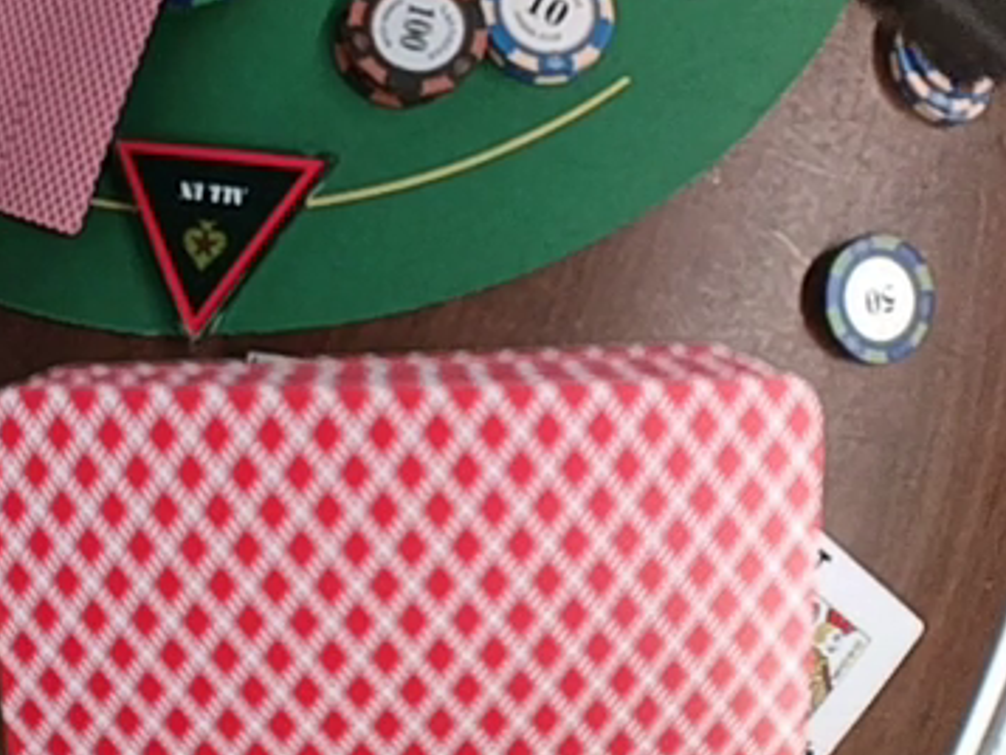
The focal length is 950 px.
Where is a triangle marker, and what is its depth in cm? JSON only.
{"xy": [215, 204], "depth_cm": 26.1}
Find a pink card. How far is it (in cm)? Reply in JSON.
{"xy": [15, 29], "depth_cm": 26.5}
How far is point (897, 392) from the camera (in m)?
0.28
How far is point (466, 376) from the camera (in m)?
0.07
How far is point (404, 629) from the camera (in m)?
0.06
